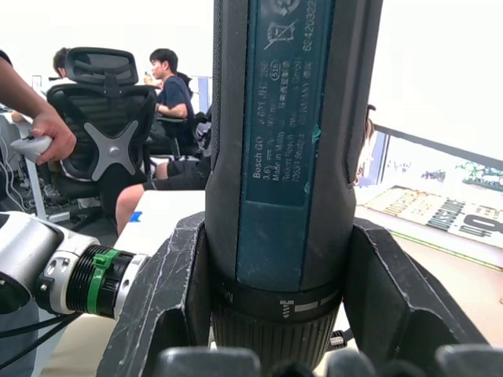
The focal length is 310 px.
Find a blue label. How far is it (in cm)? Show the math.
Position in the image: (288, 29)
Endpoints: (245, 140), (316, 145)
Apparent size = √((316 - 245)² + (145 - 140)²) = 71 px
Actual size ≈ 1.4 cm
Depth = focal length · actual size / apparent size = 310 · 1.4 / 71 = 6.1 cm
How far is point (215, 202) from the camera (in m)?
0.071
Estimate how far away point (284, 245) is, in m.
0.068
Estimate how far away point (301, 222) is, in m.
0.066
